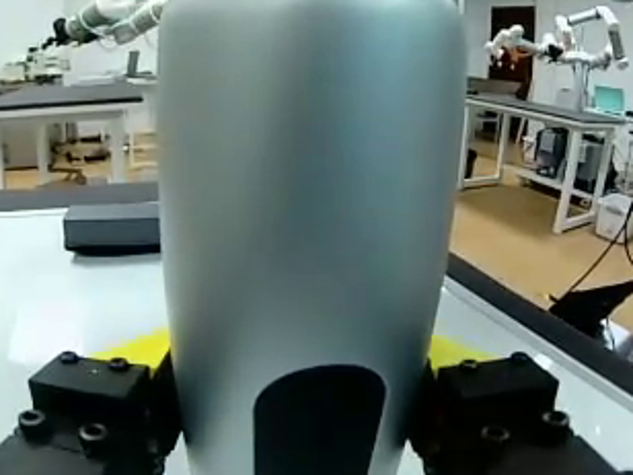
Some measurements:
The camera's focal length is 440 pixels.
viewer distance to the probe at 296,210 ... 0.2 feet.
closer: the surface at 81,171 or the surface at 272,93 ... The surface at 272,93.
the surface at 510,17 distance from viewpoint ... 16.1 feet.
